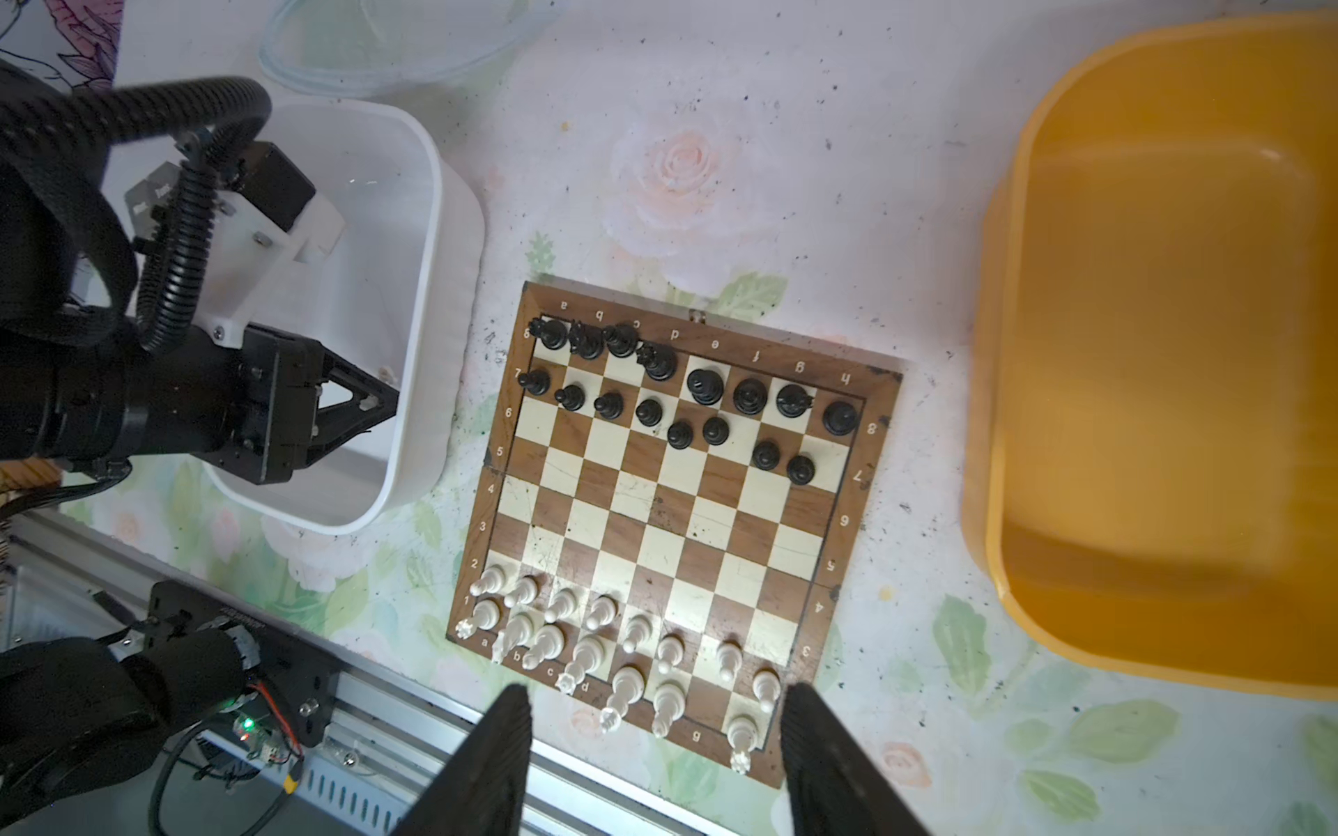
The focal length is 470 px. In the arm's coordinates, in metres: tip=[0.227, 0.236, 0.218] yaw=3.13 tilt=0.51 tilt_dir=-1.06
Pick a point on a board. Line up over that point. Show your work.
Board: at (713, 547)
Where the gripper would land: (736, 520)
Offset right in the picture ≈ -0.014 m
Offset up in the picture ≈ -0.016 m
Picture right, in the arm's axes = (cos(yaw), sin(yaw)) = (cos(3.13), sin(3.13)) = (-1.000, 0.012)
Picture up, in the arm's axes = (-sin(yaw), cos(yaw)) = (-0.012, -1.000)
Move = offset right * picture right + offset up * picture up = -0.014 * (-1.000, 0.012) + (-0.016) * (-0.012, -1.000) = (0.014, 0.016) m
New position = tip + move = (0.227, 0.236) + (0.014, 0.016) = (0.241, 0.252) m
Length of the move = sqrt(0.014^2 + 0.016^2) = 0.021 m
Already lined up (within 0.02 m)? 0.021 >= 0.02, so no
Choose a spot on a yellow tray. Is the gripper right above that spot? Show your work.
Yellow tray: at (1150, 497)
Where the gripper would land: (736, 520)
Offset right in the picture ≈ 0.212 m
Offset up in the picture ≈ 0.019 m
Picture right, in the arm's axes = (cos(yaw), sin(yaw)) = (cos(3.13), sin(3.13)) = (-1.000, 0.012)
Picture up, in the arm's axes = (-sin(yaw), cos(yaw)) = (-0.012, -1.000)
Move = offset right * picture right + offset up * picture up = 0.212 * (-1.000, 0.012) + 0.019 * (-0.012, -1.000) = (-0.212, -0.016) m
New position = tip + move = (0.227, 0.236) + (-0.212, -0.016) = (0.015, 0.220) m
Length of the move = sqrt((-0.212)^2 + (-0.016)^2) = 0.213 m
Lined up (within 0.02 m)? 0.213 >= 0.02, so no
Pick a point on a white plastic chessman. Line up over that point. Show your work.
White plastic chessman: at (629, 683)
Where the gripper would land: (736, 520)
Offset right in the picture ≈ -0.065 m
Offset up in the picture ≈ -0.097 m
Picture right, in the arm's axes = (cos(yaw), sin(yaw)) = (cos(3.13), sin(3.13)) = (-1.000, 0.012)
Picture up, in the arm's axes = (-sin(yaw), cos(yaw)) = (-0.012, -1.000)
Move = offset right * picture right + offset up * picture up = -0.065 * (-1.000, 0.012) + (-0.097) * (-0.012, -1.000) = (0.066, 0.096) m
New position = tip + move = (0.227, 0.236) + (0.066, 0.096) = (0.293, 0.332) m
Length of the move = sqrt(0.066^2 + 0.096^2) = 0.116 m
Already lined up (within 0.02 m)? 0.116 >= 0.02, so no
